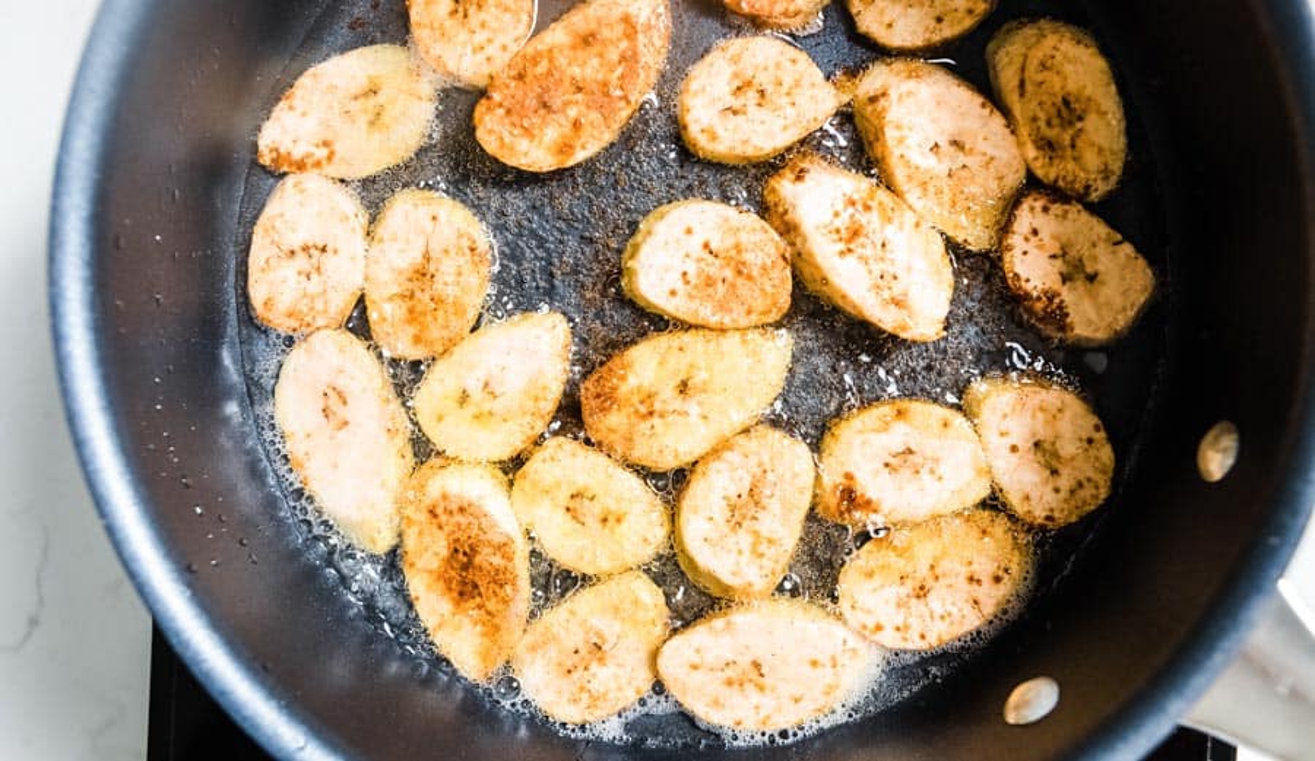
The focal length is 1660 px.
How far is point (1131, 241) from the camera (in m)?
0.423
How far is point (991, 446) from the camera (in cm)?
41.0
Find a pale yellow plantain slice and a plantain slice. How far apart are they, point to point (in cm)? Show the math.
Pale yellow plantain slice: pixel (766, 666), depth: about 40.5 cm
Plantain slice: pixel (466, 563), depth: about 40.6 cm
Offset across the image: about 7.7 cm
Depth offset = 40.6 - 40.5 = 0.1 cm
Total distance = sqrt(offset across the image^2 + depth offset^2) = sqrt(7.7^2 + 0.1^2) = 7.7 cm
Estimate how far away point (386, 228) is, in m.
0.413
